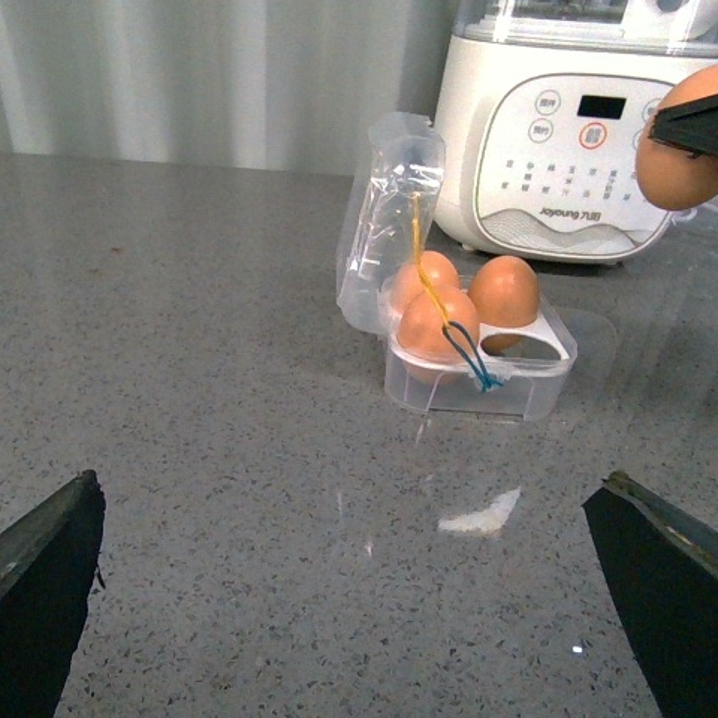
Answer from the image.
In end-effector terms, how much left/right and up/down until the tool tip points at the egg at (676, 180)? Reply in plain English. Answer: 144 millimeters to the right and 17 millimeters up in the gripper's own frame.
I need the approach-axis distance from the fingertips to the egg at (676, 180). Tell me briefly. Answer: About 163 millimeters.
